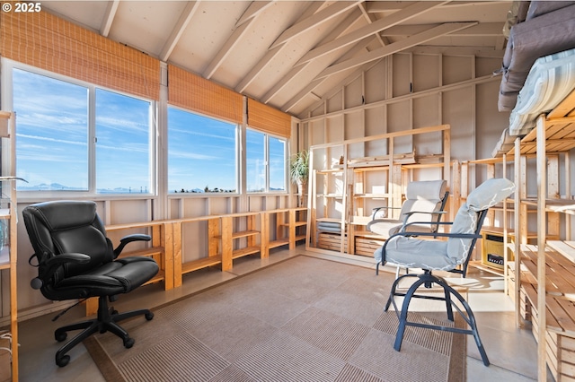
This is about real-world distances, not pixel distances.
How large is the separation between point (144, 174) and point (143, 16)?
1707 millimetres

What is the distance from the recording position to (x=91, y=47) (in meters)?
2.40

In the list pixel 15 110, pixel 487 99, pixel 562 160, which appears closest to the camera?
pixel 15 110

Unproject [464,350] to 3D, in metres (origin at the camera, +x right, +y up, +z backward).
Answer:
(1.18, -1.07, -1.61)

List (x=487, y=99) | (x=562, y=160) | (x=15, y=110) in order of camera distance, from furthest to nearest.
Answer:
(x=487, y=99) > (x=562, y=160) > (x=15, y=110)

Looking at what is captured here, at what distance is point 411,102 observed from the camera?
3.97 m

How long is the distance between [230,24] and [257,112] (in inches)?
57.0

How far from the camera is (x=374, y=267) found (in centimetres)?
334

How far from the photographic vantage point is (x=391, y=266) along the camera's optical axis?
3.36 meters

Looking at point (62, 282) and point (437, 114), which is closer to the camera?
point (62, 282)

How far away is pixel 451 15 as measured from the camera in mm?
2938

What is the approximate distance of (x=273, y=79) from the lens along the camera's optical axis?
13.2 feet

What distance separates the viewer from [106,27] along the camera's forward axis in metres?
2.39

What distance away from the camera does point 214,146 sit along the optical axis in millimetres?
3697

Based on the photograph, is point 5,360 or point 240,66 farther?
point 240,66

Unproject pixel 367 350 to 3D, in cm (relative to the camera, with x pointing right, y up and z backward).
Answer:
(54, -109, -163)

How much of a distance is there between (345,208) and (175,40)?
329 centimetres

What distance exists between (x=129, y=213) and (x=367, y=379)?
2.78 meters

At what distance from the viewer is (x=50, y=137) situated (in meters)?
2.27

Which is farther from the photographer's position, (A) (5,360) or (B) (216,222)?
(B) (216,222)

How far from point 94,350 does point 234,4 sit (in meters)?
3.47

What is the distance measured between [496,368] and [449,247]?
2.40ft

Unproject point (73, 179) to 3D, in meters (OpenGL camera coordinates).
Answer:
(-2.14, 0.11, -2.40)
